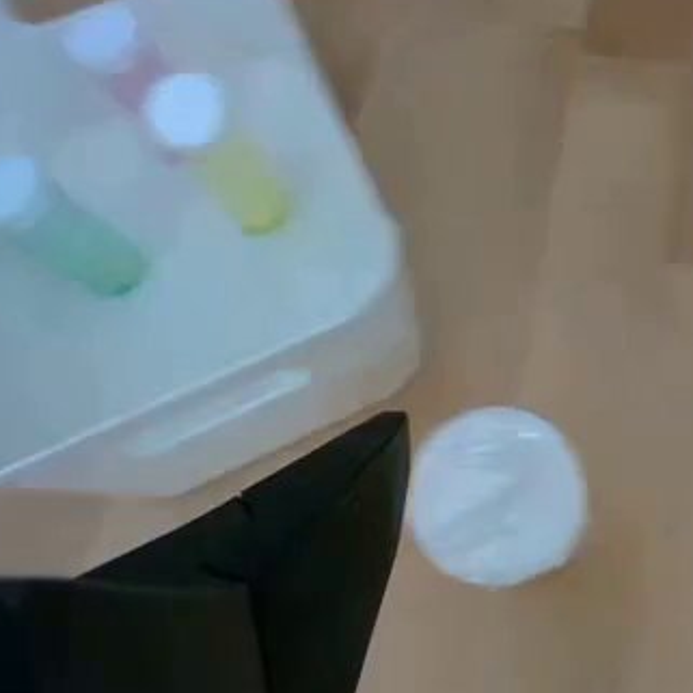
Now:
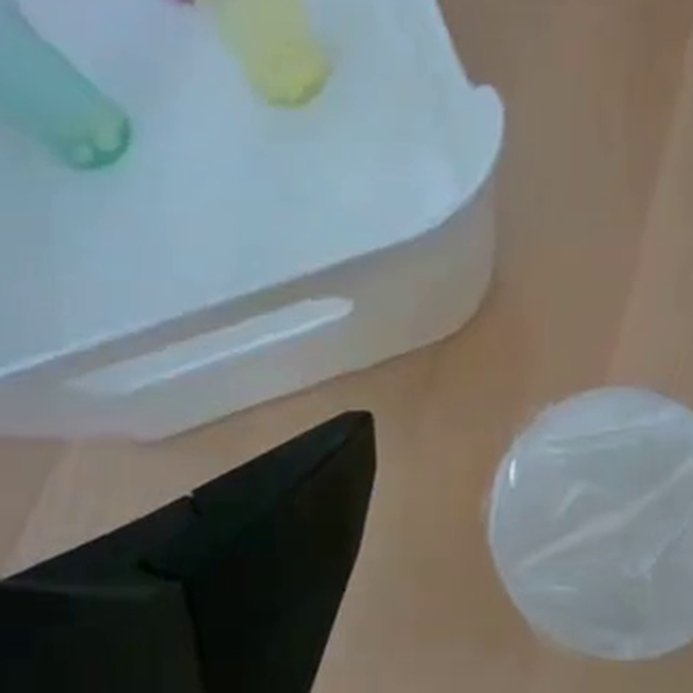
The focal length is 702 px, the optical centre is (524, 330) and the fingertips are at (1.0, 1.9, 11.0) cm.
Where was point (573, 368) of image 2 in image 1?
[490, 403]
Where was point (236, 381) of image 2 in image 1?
[231, 441]
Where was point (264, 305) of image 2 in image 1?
[248, 379]
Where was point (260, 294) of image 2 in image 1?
[245, 371]
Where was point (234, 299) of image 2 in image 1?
[228, 376]
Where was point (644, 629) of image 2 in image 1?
[514, 568]
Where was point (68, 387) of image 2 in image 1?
[115, 450]
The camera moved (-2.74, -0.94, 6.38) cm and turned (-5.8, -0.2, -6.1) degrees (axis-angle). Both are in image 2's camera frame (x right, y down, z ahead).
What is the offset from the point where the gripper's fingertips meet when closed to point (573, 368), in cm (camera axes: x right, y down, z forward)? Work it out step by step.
In image 1: (490, 403)
Lens distortion: small
Without the rotation = (490, 403) rotated by (5.8, 0.2, 6.1) degrees = (489, 328)
Disparity in x = 489 − 573 = -84 px
Pixels from centre = 489 − 524 = -35 px
Depth = (focal length × move right − pixels from centre × move ahead) ÷ disparity = (702 × (-2.74) − (-35) × 6.38) ÷ (-84) = (-1923.48 − (-223.3)) ÷ (-84) = -1700.18 ÷ (-84) = 20.2 cm
Right of the camera = (x − centre x) × depth ÷ focal length = (573 − 524) × 20.2 ÷ 702 = 1.4 cm
Down from the camera = (y − centre y) × depth ÷ focal length = (368 − 330) × 20.2 ÷ 702 = 1.1 cm
From the fingertips = (right, down, depth) − fingertips = (1.4, 1.1, 20.2) − (1.0, 1.9, 11.0) = (0.4, -0.8, 9.2) cm
Between the fingers? no
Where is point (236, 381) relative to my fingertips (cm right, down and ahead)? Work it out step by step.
In image 1: (231, 441)
Lens distortion: small
Without the rotation = (231, 441) rotated by (5.8, 0.2, 6.1) degrees = (230, 338)
Disparity in y = 338 − 381 = -43 px
Pixels from centre = 338 − 330 = 8 px
Depth = (focal length × move down − pixels from centre × move ahead) ÷ disparity = (702 × (-0.94) − 8 × 6.38) ÷ (-43) = (-659.88 − 51.04) ÷ (-43) = -710.92 ÷ (-43) = 16.5 cm
Right of the camera = (x − centre x) × depth ÷ focal length = (236 − 524) × 16.5 ÷ 702 = -6.8 cm
Down from the camera = (y − centre y) × depth ÷ focal length = (381 − 330) × 16.5 ÷ 702 = 1.2 cm
From the fingertips = (right, down, depth) − fingertips = (-6.8, 1.2, 16.5) − (1.0, 1.9, 11.0) = (-7.8, -0.7, 5.5) cm
Between the fingers? no
